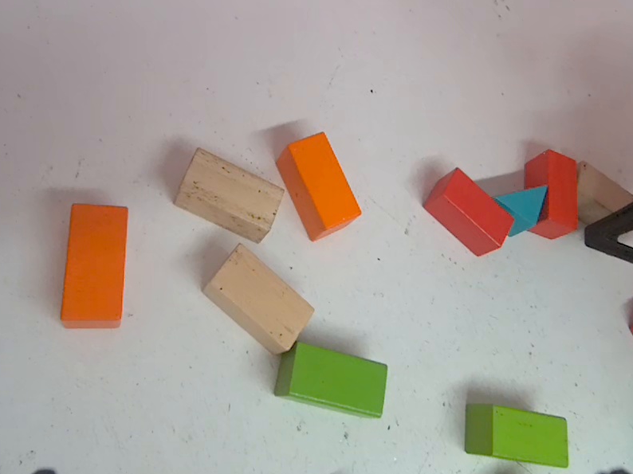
the orange block at (x=99, y=223) tip-to-tip length: 6 cm
required jaw opening for the orange block at (x=99, y=223): 3 cm
viewer distance to the orange brick at (x=328, y=207): 35 cm
